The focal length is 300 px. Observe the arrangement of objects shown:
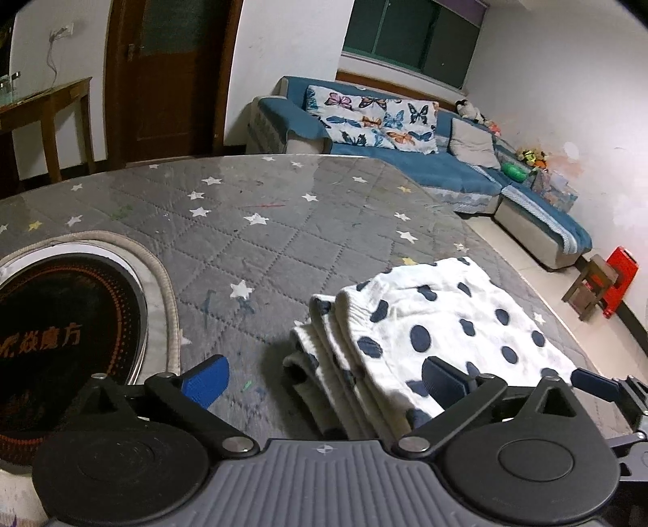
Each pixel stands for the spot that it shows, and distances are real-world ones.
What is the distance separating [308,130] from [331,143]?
12.7 cm

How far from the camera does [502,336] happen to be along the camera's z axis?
0.829 feet

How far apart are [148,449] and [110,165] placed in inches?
89.44

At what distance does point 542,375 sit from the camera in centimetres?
22.1

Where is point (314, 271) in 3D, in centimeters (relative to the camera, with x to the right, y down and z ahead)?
(-1.1, -1.4, 29.8)

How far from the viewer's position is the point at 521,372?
0.221m

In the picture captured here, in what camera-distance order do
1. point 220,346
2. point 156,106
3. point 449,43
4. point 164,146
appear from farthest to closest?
1. point 449,43
2. point 164,146
3. point 156,106
4. point 220,346

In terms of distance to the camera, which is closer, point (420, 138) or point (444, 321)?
point (444, 321)

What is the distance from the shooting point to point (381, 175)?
542 mm

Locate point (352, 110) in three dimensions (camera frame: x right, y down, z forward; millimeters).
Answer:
(192, -1193, 1818)

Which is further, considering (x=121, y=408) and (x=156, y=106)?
(x=156, y=106)

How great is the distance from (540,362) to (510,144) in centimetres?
331.7

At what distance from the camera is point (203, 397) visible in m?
0.107

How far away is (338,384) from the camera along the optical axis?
17.7 centimetres

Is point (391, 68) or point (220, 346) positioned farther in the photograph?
point (391, 68)

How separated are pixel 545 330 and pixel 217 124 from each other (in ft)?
6.905

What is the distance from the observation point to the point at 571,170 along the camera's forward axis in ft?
6.476

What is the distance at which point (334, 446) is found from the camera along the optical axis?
0.063 meters

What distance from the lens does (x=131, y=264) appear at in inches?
10.04

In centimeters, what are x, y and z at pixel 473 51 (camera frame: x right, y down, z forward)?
(179.9, -283.4, 249.8)

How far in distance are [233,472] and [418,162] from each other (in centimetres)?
207.2

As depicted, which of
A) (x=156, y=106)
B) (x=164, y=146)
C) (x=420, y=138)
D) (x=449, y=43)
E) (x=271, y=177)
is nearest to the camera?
(x=271, y=177)

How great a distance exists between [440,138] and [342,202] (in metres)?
2.448
